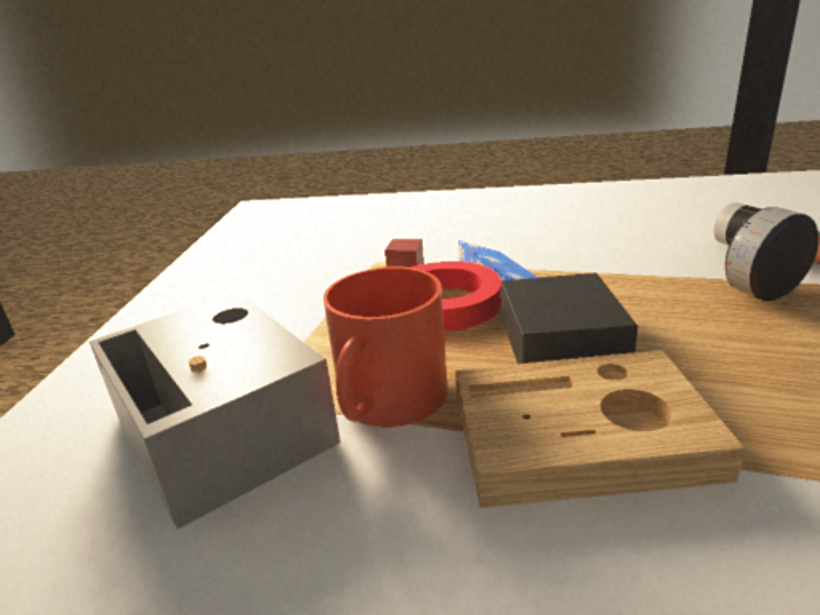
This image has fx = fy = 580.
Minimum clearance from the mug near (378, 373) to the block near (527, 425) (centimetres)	0.8
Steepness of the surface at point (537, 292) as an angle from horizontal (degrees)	0
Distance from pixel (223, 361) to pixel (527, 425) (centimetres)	21.0
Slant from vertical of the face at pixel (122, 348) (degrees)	0
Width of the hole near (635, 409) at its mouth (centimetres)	4.5
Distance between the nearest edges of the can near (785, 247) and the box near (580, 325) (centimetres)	12.1
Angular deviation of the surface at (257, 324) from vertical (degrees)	89
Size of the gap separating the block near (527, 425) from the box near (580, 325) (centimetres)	1.7
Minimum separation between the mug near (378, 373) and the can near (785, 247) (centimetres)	29.1
